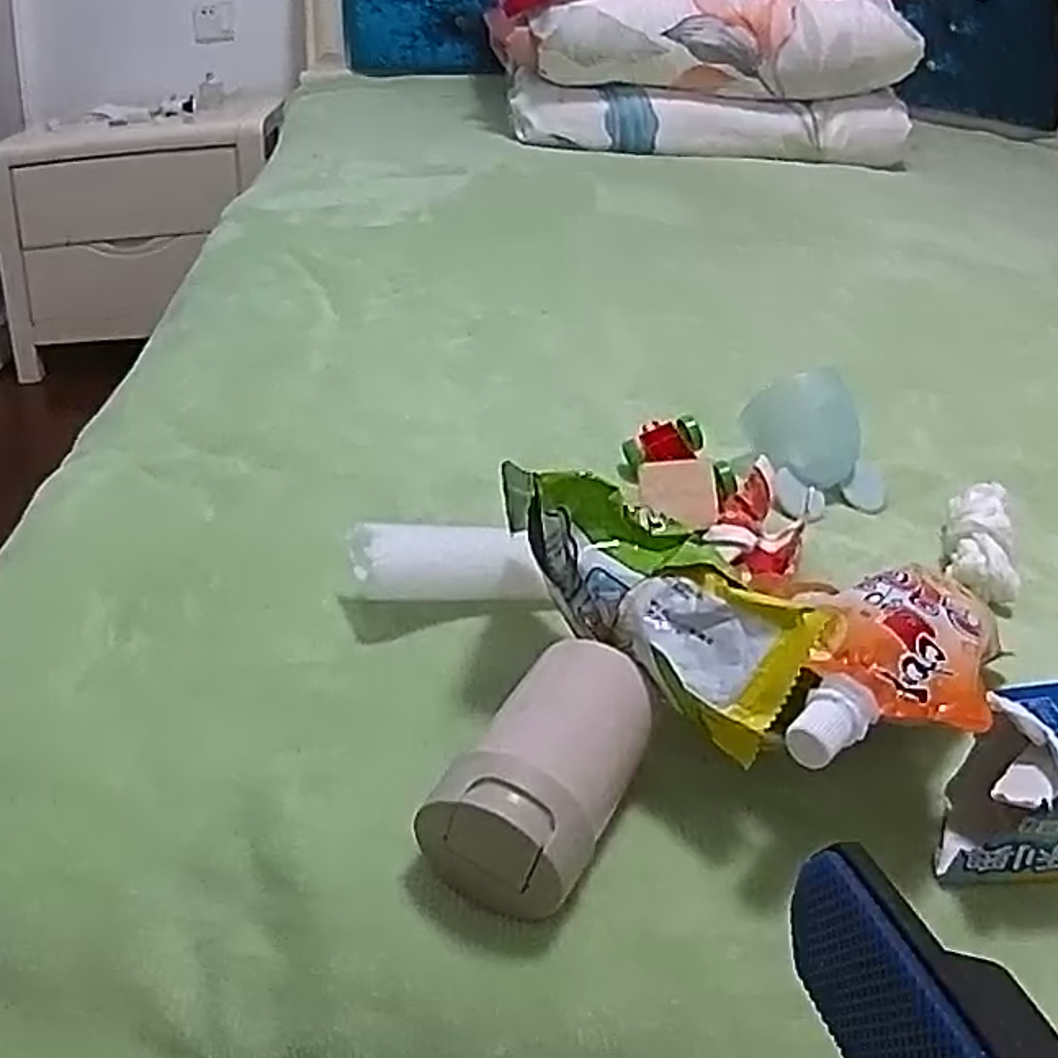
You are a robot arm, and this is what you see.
Input: Horizontally, relative to the white roll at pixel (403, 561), is the white tissue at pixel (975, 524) left or right in the picture?
Output: Right
Input: Would getting the white tissue to the beige bottle involve moving it closer to the camera or farther from the camera?
Output: Closer
Input: Which side is the white tissue on compared to the beige bottle in the image, right or left?
Output: Right
Input: To get to the white roll, which way along the depth axis does the beige bottle move, closer to the camera or farther from it?
Output: Farther
Input: At a 100 millimeters opening, is the beige bottle too wide for the gripper fingers? Yes or no?
Output: No
Input: In the camera image, is the white roll up or down from the beige bottle?
Output: Up
